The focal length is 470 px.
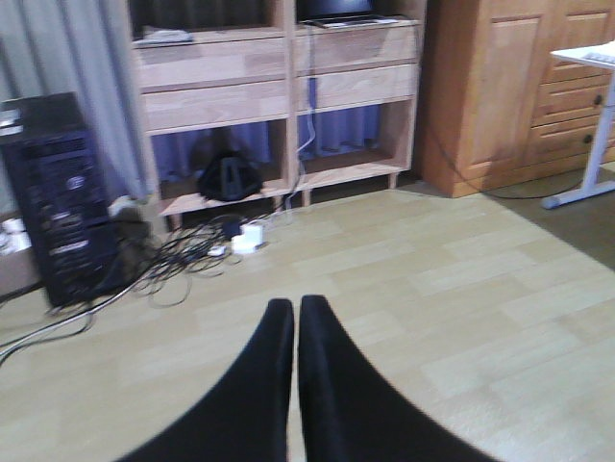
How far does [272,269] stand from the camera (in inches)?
68.49

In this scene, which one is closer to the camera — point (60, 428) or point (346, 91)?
point (60, 428)

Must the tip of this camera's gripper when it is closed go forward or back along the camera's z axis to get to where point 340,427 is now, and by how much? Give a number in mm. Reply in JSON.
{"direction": "back", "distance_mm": 54}

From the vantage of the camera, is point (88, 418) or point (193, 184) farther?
point (193, 184)

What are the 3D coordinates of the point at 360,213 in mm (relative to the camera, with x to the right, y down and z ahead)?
(271, 10, 2036)

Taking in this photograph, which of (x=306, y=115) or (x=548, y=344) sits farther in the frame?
(x=306, y=115)

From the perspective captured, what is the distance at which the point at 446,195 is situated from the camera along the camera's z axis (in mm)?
2142

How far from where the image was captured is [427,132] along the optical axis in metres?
2.166

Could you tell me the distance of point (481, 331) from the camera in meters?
1.393

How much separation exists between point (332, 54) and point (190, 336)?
1174 millimetres

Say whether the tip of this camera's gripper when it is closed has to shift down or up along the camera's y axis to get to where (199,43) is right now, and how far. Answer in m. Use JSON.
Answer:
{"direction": "up", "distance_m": 0.618}

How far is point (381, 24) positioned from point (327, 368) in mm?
1950

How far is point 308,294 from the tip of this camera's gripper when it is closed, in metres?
1.510

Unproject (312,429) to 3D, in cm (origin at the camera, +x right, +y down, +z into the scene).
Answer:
(0.3, 3.9, 8.5)

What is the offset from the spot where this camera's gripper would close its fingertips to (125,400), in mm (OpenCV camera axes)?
(-446, 461, 1122)

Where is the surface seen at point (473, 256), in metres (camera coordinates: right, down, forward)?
(0.629, 0.163, 1.714)

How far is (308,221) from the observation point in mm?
2052

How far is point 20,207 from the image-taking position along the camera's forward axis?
1.398 m

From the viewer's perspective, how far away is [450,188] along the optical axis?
211.5 centimetres

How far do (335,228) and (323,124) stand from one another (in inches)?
25.57

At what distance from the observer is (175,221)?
200.6 cm

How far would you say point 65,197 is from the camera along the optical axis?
144.2 centimetres

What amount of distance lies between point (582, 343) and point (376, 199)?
3.315 feet

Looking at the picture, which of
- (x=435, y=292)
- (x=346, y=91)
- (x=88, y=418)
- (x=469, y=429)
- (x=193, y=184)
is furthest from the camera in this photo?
(x=193, y=184)

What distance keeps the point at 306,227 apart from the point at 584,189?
118.4 centimetres

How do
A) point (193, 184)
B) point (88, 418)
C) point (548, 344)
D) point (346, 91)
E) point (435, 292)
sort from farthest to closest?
point (193, 184) > point (346, 91) > point (435, 292) > point (548, 344) > point (88, 418)

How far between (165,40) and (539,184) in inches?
67.80
